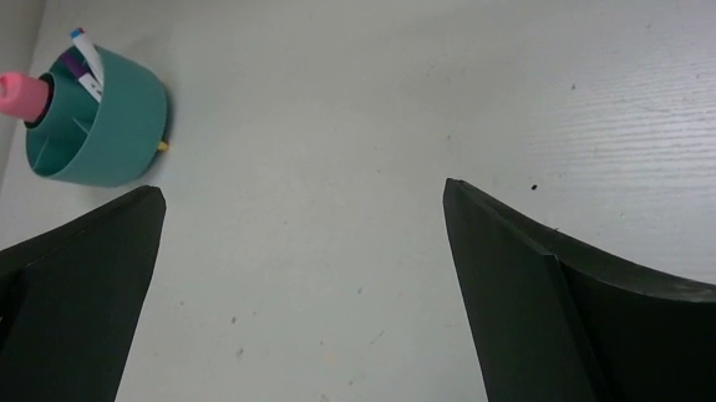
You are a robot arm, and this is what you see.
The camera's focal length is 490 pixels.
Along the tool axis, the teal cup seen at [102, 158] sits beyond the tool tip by 205 mm.
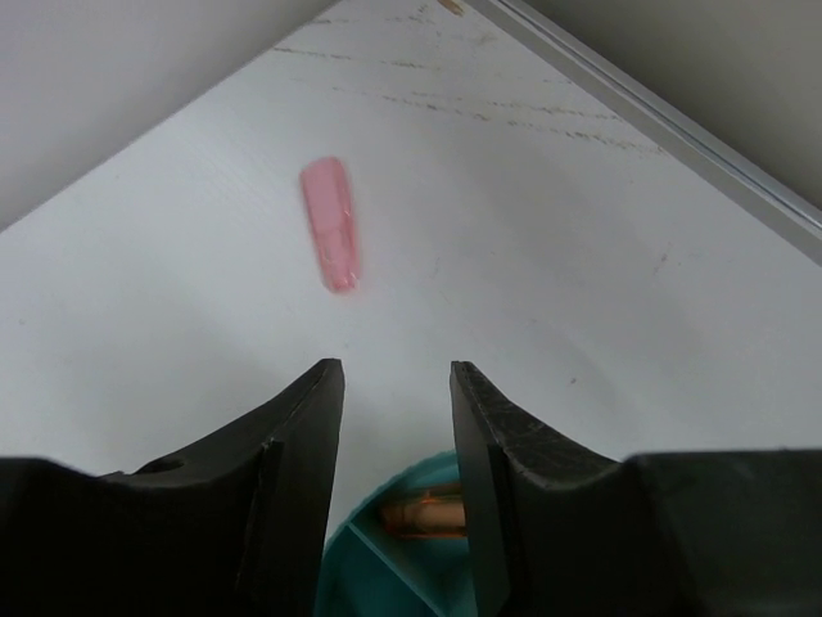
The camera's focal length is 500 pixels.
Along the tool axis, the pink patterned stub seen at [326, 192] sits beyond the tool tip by 177 mm.
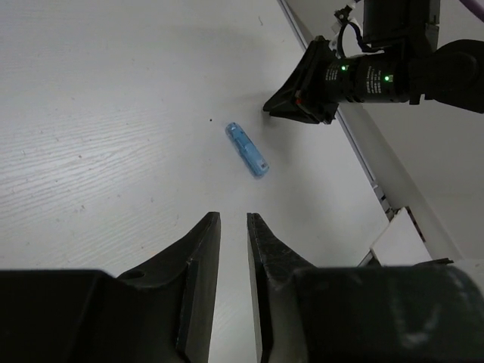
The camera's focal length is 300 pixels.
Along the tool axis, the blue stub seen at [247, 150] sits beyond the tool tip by 215 mm.
